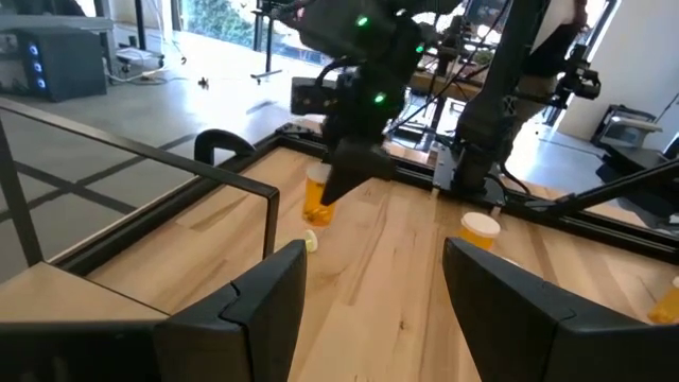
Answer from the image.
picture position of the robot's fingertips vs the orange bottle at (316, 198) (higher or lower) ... lower
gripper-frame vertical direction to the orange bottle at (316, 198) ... down
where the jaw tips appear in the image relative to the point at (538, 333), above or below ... above
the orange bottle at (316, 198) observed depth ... 0.414m
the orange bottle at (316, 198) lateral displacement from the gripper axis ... left: 0.043m
